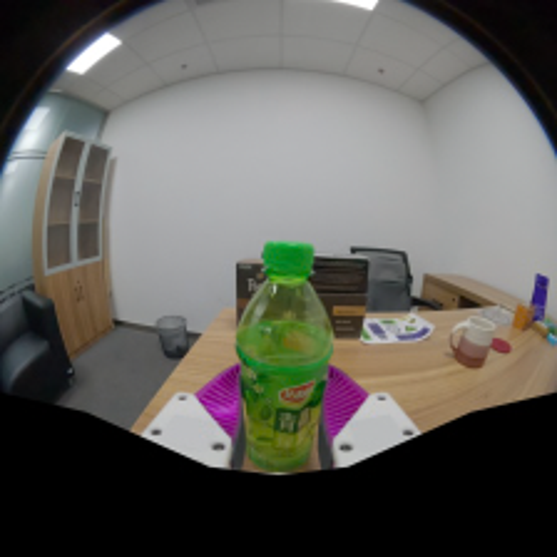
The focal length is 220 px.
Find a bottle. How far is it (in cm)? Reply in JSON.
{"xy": [284, 361], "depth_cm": 9.1}
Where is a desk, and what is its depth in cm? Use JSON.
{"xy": [448, 379], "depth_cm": 24.2}
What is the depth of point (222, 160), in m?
1.55
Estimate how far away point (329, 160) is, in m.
1.51
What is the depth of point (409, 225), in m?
1.56
